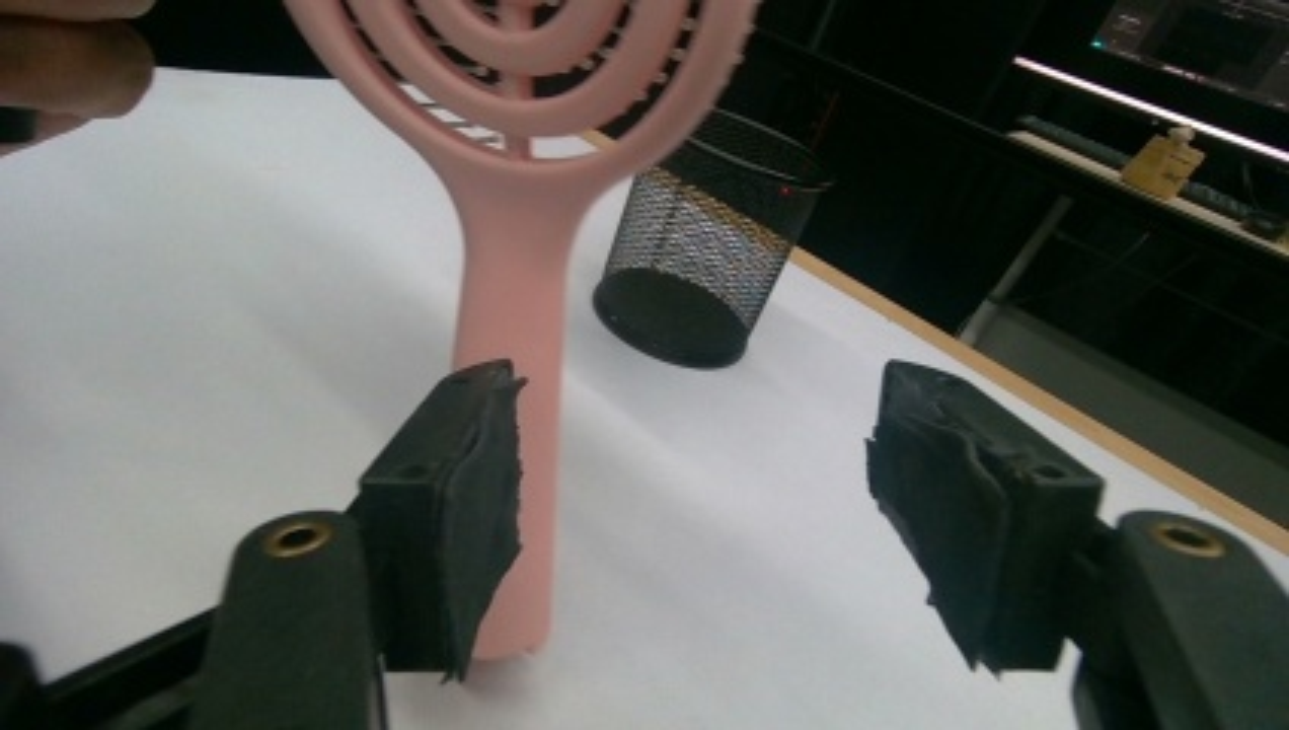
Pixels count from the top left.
Prompt: Suppose a tracker confused the two and placed the handle at the cup's location. In the image, is its error toward the right or left?
Response: right

Prompt: To swap the handle and the cup, which way should someone at the camera slide the cup, left or right?
Response: left

Prompt: If a robot cleared objects in order of distance from the camera, nearest first, would the cup be cleared before the handle?
Response: no

